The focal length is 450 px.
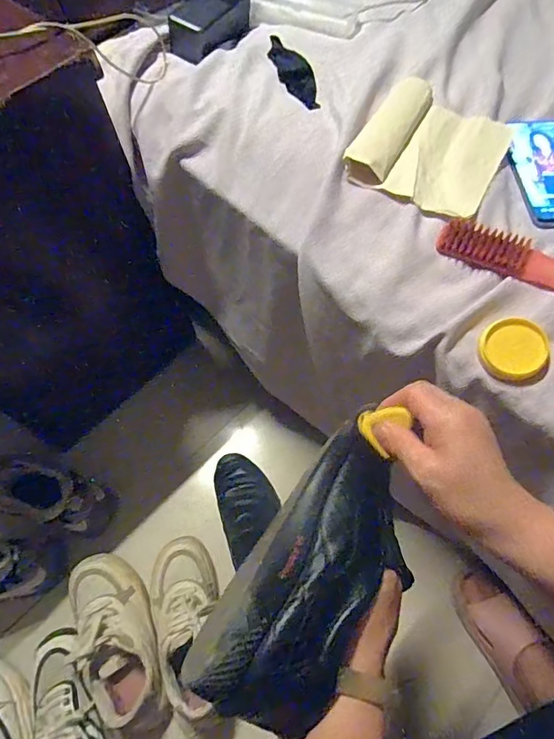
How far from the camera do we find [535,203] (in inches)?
18.64

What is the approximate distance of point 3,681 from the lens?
2.167ft

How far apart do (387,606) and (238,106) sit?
53.7 centimetres

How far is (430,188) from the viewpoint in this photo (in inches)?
18.56

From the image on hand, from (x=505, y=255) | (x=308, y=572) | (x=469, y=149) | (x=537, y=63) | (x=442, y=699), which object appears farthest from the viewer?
(x=442, y=699)

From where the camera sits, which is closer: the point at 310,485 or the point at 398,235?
the point at 310,485

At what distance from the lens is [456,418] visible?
29.8 cm

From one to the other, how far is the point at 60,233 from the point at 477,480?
2.313ft

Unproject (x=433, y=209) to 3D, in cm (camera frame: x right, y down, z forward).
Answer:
(16.0, -16.3, 45.9)

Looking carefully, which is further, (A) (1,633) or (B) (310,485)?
(A) (1,633)

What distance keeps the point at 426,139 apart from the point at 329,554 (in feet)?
1.472

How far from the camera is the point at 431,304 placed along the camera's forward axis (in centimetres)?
44.1

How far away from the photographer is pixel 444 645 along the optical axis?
70.1 cm

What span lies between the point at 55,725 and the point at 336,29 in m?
1.000

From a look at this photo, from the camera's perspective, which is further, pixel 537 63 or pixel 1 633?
pixel 1 633

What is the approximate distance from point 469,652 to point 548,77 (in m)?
0.807

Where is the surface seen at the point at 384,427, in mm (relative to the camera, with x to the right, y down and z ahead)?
(80, 44, 336)

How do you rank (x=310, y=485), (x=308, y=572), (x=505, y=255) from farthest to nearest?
(x=505, y=255) → (x=310, y=485) → (x=308, y=572)

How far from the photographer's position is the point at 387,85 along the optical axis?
21.60 inches

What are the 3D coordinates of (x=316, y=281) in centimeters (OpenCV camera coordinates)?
(4.3, -9.5, 48.5)

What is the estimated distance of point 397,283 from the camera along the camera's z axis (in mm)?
453

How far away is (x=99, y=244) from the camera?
756 mm

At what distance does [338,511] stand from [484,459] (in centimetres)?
10.3
